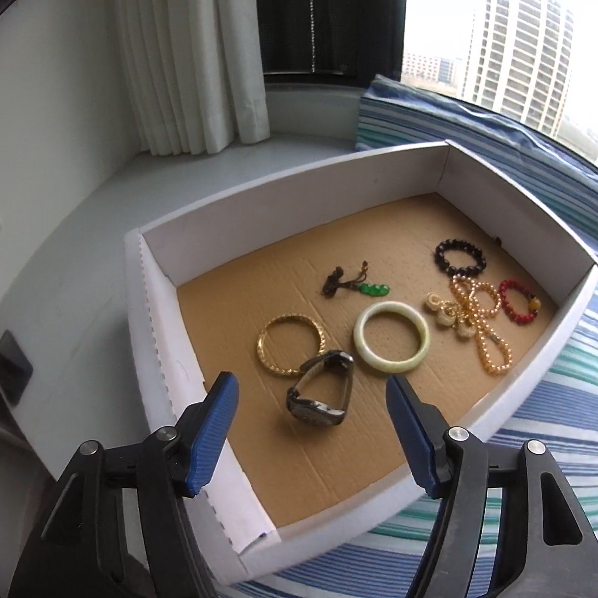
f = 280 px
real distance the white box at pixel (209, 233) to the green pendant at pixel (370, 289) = 186 mm
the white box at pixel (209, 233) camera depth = 289 mm
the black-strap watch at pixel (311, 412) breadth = 48 mm
